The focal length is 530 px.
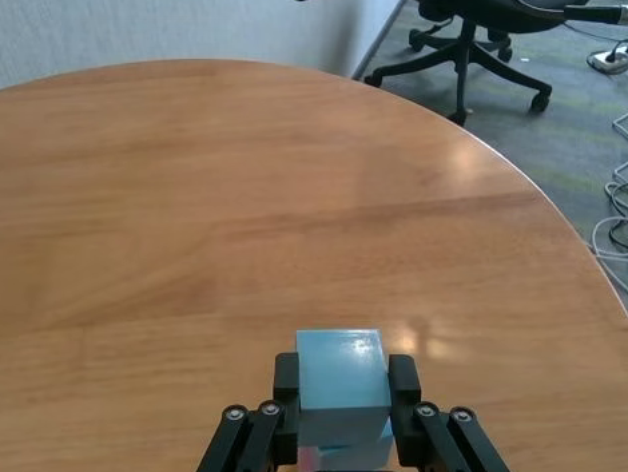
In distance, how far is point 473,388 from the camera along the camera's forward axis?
0.273 metres

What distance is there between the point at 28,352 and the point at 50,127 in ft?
0.729

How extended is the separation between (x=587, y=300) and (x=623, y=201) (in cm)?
138.9

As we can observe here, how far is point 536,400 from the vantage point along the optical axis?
268 millimetres

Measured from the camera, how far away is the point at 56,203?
37.0 centimetres

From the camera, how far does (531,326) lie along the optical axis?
0.299 metres

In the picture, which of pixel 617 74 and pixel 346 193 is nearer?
pixel 346 193

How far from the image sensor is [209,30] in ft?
2.969

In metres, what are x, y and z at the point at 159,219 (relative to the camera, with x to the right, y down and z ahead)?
(-0.106, -0.011, 0.360)

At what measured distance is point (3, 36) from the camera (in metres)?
0.528

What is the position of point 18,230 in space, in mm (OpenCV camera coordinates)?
(-201, -4, 352)

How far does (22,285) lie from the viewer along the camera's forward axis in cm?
32.0

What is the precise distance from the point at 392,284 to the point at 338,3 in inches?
56.66

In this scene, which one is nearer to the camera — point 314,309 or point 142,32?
point 314,309

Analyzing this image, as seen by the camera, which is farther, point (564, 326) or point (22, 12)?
point (22, 12)

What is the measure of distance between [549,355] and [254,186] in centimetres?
22.2

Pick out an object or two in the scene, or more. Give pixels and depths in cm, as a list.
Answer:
- office chair (479, 14): 130.0 cm

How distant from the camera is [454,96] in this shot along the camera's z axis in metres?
1.881
